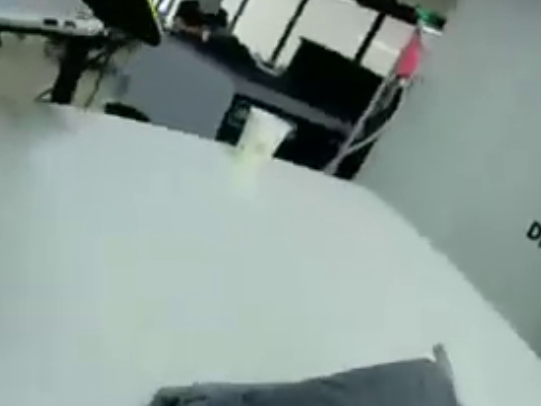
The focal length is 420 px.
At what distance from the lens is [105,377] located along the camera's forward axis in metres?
0.20

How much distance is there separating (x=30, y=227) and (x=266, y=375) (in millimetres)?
202

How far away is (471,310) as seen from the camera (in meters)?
0.67

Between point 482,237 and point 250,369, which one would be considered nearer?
point 250,369

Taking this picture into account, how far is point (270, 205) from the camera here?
56.3 centimetres

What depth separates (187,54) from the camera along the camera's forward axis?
2223 millimetres

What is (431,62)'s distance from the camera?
2.50 m

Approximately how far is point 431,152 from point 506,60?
0.81 m

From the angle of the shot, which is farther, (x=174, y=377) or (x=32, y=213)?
(x=32, y=213)

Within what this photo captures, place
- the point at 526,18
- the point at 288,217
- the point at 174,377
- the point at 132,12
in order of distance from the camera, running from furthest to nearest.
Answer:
the point at 526,18, the point at 288,217, the point at 174,377, the point at 132,12

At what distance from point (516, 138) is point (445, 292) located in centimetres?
200.5

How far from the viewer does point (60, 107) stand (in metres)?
0.51

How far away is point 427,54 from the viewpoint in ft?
8.24

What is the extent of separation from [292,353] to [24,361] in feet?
0.65

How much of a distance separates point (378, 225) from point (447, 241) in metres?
1.90

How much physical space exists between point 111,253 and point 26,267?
7.2cm

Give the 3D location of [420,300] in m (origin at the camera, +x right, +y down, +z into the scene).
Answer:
(0.218, 0.134, 0.563)

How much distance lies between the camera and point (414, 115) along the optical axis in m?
2.59

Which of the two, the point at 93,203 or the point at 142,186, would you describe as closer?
the point at 93,203

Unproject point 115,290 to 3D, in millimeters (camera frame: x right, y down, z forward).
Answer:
(-104, 58, 262)

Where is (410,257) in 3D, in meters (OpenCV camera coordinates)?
(0.257, 0.093, 0.728)

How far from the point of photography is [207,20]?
9.141ft

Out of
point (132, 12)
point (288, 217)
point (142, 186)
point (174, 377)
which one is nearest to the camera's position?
point (132, 12)
